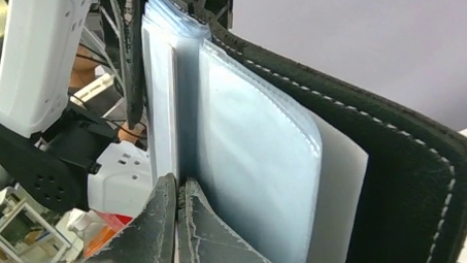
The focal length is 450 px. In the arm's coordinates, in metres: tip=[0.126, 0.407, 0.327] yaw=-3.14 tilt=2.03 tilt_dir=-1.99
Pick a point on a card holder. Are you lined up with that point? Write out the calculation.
Card holder: at (426, 167)
Spot straight below the gripper: below the image
Offset right in the image ≈ 0.056 m
Offset up in the image ≈ -0.051 m (measured parallel to the ground, though from here the point appears above the landing spot)
Image right, in the arm's axes = (cos(yaw), sin(yaw)) = (cos(-3.14), sin(-3.14)) = (-1.000, -0.002)
Image up, in the arm's axes = (-sin(yaw), cos(yaw)) = (0.002, -1.000)
Move = offset right × image right + offset up × image up = 0.056 × (-1.000, -0.002) + (-0.051) × (0.002, -1.000) = (-0.056, 0.051) m
Target = tip + move = (0.126, 0.407) + (-0.056, 0.051) = (0.070, 0.458) m
Length of the move = √((-0.056)² + 0.051²) = 0.076 m
Lined up (within 0.02 m)? 0.076 ≥ 0.02, so no
